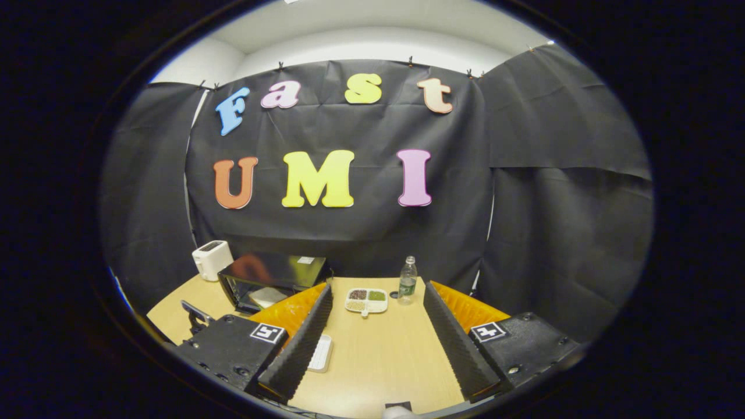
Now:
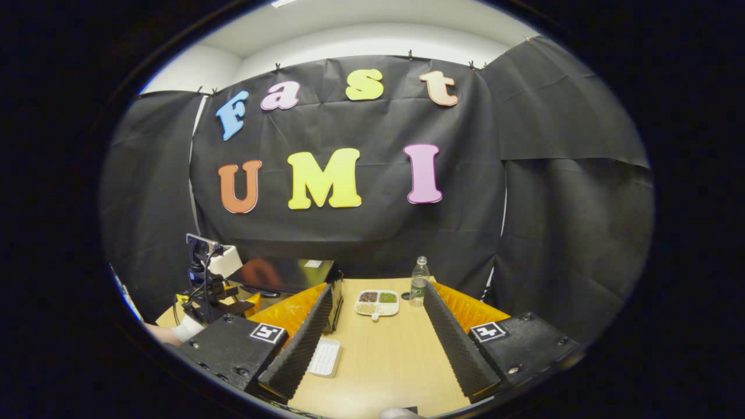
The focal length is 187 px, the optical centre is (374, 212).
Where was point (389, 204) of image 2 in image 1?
[380, 206]
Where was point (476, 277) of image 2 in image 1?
[463, 279]
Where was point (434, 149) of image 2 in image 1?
[426, 154]
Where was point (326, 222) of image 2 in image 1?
[318, 221]
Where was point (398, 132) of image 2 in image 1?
[393, 136]
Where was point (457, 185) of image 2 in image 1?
[446, 190]
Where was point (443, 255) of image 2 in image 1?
[431, 257]
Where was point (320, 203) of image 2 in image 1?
[313, 203]
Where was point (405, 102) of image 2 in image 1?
[402, 108]
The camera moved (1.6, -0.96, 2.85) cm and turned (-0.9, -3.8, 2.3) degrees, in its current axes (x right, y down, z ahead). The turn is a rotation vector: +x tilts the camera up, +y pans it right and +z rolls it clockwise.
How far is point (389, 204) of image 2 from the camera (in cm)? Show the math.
In image 1: (380, 206)
Lens distortion: small
Without the rotation = (380, 206) rotated by (0.9, 3.8, -2.3) degrees = (392, 203)
Parallax in x = 392 - 389 = 3 px, too small to triangulate
Depth ≈ 84.8 cm
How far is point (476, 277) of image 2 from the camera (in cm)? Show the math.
In image 1: (463, 279)
Lens distortion: too large to triangulate
Depth ≈ 89.8 cm
